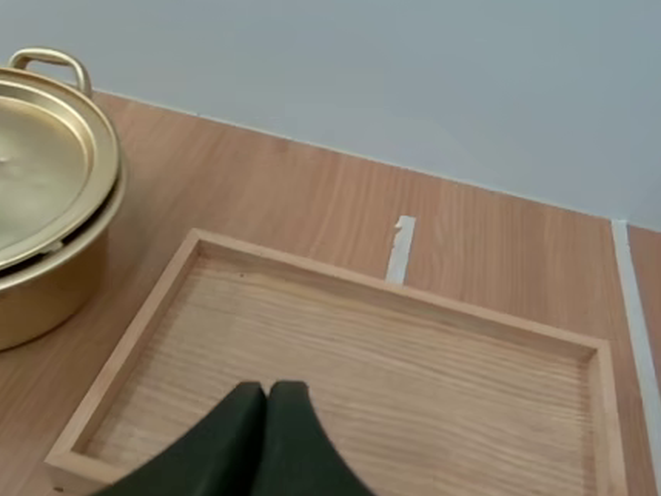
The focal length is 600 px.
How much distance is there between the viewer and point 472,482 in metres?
0.292

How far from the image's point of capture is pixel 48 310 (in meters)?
0.312

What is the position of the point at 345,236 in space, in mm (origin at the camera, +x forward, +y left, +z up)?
(417, -11, 8)

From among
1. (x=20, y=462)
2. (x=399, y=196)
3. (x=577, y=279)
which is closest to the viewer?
(x=20, y=462)

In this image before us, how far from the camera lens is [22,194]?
0.302m

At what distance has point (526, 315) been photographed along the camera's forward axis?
0.385m

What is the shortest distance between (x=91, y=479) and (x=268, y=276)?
0.504 ft

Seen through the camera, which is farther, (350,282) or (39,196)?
(350,282)

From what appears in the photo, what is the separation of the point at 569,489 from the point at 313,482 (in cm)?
26.7

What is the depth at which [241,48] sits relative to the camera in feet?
1.467

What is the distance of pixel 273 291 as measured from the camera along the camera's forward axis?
0.361 m

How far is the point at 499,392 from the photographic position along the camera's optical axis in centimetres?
33.1

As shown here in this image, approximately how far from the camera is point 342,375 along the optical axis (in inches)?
12.86

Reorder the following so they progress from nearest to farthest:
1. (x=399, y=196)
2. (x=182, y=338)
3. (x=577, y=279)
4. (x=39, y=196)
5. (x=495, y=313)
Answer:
(x=39, y=196) → (x=182, y=338) → (x=495, y=313) → (x=577, y=279) → (x=399, y=196)

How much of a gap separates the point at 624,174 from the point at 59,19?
0.450m

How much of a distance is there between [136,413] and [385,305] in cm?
15.2

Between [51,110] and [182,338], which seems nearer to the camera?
[182,338]

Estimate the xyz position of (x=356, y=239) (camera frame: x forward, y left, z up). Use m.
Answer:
(0.416, -0.018, 0.006)

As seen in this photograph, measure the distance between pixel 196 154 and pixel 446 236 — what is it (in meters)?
0.199

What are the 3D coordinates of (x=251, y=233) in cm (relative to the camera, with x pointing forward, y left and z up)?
(40.8, 5.3, 1.0)

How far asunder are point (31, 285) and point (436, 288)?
0.238 meters

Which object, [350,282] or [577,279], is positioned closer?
[350,282]

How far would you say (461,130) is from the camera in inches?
17.66
